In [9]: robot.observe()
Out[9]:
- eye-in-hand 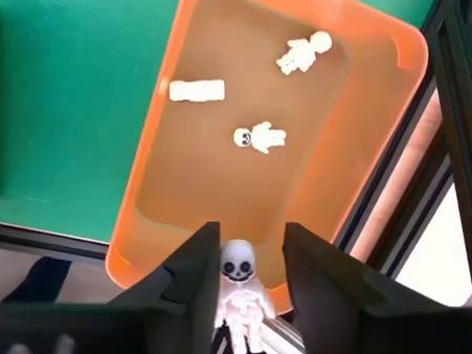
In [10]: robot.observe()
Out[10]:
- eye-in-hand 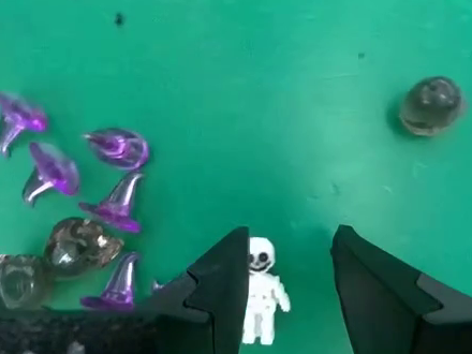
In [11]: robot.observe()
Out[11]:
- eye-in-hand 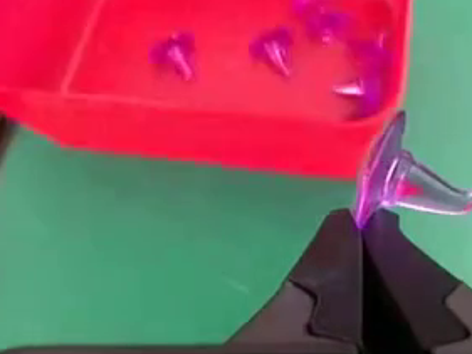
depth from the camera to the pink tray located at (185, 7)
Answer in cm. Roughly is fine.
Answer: From where the picture was taken, the pink tray located at (185, 7) is about 30 centimeters away.
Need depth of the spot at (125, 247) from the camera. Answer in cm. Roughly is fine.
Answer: The camera's distance to the spot at (125, 247) comes out to 25 centimeters.
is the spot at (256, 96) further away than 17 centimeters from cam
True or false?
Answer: true
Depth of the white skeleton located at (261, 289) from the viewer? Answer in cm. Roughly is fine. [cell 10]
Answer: The white skeleton located at (261, 289) sits 12 centimeters from the camera.
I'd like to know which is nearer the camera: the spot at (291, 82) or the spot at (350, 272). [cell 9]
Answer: Between the spot at (350, 272) and the spot at (291, 82), the nearer to the camera turns out to be the spot at (350, 272).
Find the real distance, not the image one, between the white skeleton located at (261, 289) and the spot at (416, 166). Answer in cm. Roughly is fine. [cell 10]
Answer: In the real scene, the white skeleton located at (261, 289) and the spot at (416, 166) are separated by 7 centimeters, point to point.
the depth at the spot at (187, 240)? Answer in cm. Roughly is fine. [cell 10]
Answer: The distance from the camera to the spot at (187, 240) is 13 centimeters.
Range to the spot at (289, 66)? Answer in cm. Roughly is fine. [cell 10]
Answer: From where the picture was taken, the spot at (289, 66) is about 13 centimeters away.
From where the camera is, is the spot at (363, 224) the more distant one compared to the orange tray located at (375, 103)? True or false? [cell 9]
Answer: true
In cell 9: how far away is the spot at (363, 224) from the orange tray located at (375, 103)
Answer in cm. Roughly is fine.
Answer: The actual distance between the orange tray located at (375, 103) and the spot at (363, 224) is close to 11 centimeters.
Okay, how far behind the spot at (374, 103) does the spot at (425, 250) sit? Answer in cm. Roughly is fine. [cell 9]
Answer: Along the viewing axis, the spot at (425, 250) lies beyond the spot at (374, 103) by 10 centimeters.
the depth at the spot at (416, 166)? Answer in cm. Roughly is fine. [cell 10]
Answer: The distance from the camera to the spot at (416, 166) is 12 centimeters.
